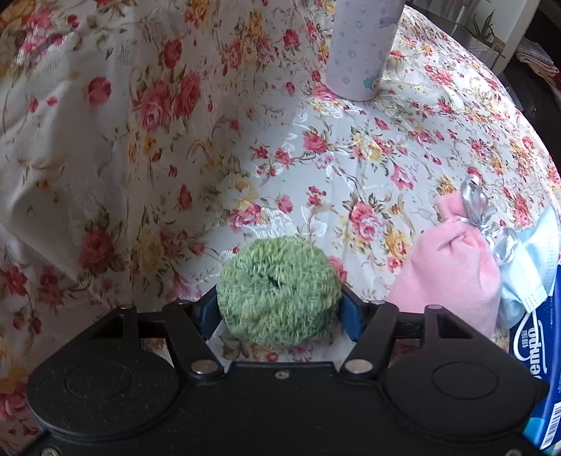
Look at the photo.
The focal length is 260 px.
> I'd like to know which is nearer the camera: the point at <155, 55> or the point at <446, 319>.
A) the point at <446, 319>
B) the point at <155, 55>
A
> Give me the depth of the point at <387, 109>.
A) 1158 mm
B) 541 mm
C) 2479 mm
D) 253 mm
D
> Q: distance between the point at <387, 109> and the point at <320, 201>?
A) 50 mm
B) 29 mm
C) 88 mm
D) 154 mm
D
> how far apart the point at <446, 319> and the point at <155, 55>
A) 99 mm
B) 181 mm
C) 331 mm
B
